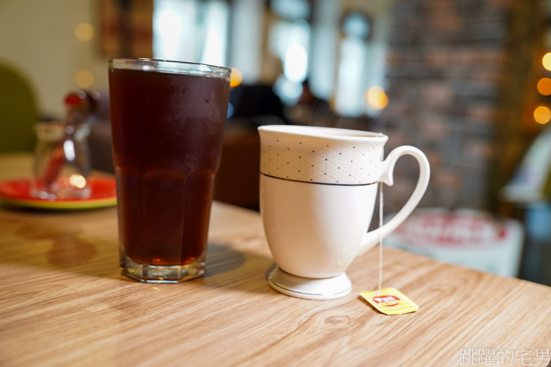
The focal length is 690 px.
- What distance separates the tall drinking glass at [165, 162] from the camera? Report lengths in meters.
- 0.431m.
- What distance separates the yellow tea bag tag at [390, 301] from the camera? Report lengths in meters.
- 0.431m.
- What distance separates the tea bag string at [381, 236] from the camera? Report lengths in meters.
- 0.449m.
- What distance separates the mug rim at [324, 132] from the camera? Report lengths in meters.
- 0.487m.
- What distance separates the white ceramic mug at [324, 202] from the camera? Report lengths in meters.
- 0.416m.
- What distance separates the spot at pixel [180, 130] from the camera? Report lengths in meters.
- 0.426m.
